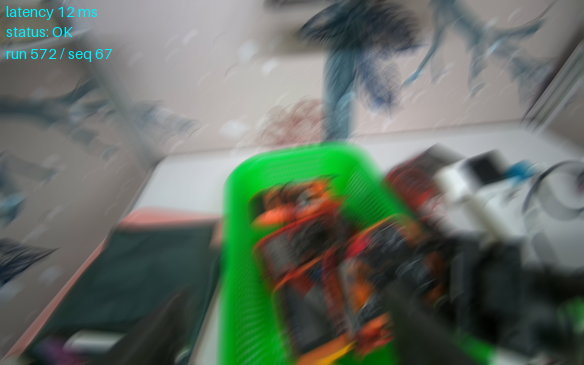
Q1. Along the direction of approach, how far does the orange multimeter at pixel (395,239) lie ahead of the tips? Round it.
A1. 10 centimeters

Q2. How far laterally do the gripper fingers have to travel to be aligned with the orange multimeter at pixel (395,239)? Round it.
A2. 11 centimeters to the right

